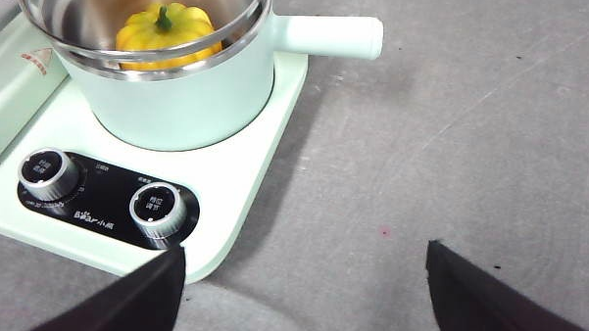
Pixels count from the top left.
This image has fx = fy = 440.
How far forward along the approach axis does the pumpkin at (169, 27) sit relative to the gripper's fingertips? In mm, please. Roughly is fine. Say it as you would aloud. two hundred forty-five millimetres
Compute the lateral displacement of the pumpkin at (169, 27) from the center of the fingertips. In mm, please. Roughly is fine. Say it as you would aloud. one hundred four millimetres to the left
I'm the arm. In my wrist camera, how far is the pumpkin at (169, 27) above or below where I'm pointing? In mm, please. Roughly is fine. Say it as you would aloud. thirty-eight millimetres up
